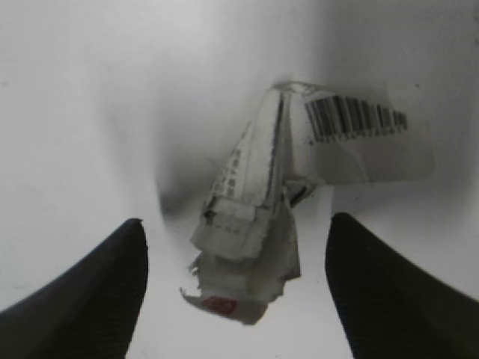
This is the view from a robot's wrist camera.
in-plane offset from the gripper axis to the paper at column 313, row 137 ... right: 1.0 in / up: 1.2 in
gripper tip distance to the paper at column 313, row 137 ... 1.7 in
